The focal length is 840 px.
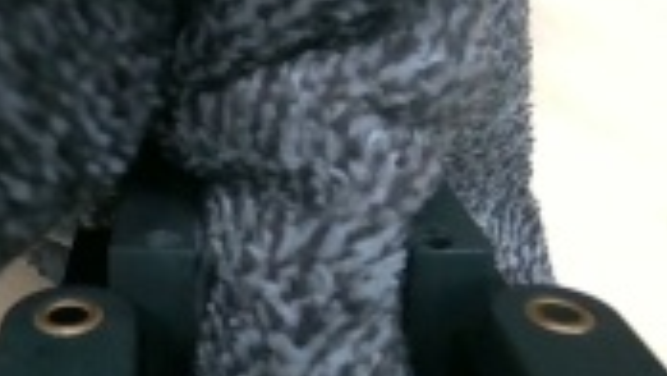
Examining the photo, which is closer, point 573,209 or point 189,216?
point 189,216

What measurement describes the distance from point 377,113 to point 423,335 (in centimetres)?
2.1

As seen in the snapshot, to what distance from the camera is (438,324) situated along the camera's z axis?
81 mm

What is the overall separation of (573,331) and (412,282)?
14 millimetres

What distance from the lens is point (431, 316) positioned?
0.081 m

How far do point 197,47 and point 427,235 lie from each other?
0.092 ft

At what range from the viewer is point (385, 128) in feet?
0.256

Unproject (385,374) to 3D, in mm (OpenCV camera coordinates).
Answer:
(4, 16, 76)

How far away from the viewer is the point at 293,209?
0.078 meters

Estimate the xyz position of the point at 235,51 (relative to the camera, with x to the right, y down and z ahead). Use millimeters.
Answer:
(-9, -13, 76)

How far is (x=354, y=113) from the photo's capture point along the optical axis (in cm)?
7.7

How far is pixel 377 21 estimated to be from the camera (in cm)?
7.6

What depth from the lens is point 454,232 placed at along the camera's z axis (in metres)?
0.083

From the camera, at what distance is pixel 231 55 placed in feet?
0.251

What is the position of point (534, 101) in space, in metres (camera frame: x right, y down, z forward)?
(0.045, -0.020, 0.200)

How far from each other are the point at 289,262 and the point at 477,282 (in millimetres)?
18

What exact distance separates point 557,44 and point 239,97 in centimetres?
14.6

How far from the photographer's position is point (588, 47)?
21.0cm

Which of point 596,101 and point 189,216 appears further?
point 596,101
